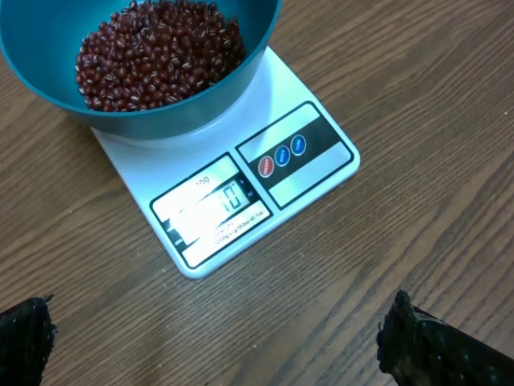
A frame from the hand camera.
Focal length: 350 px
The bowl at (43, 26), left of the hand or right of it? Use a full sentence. From the hand's current position, the bowl at (43, 26) is to the left.
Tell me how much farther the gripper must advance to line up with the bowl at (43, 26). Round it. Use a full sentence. Along the tool axis, the bowl at (43, 26) sits beyond the tool tip by 19 cm.
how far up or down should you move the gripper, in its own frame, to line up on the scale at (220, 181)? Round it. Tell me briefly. Shift 3 cm down.
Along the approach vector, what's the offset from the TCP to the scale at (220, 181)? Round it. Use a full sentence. For the fingertips to be even with the scale at (220, 181), the arm must advance 16 cm.
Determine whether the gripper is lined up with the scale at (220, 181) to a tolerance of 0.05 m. Yes.
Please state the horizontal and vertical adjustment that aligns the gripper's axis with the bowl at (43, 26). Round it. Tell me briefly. Go 12 cm left and 7 cm up.
